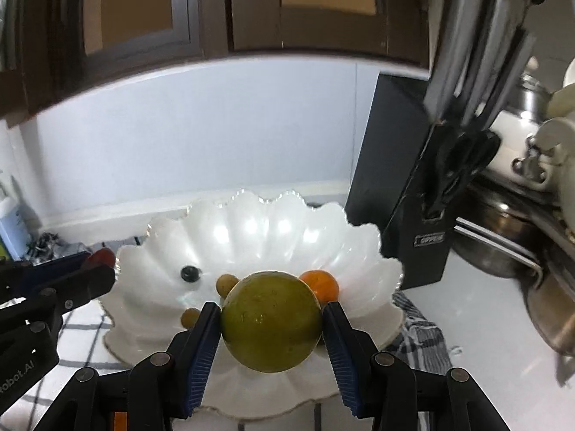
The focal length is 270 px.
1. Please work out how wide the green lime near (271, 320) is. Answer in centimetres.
roughly 4.4 centimetres
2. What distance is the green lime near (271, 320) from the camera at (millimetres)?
roughly 103 millimetres
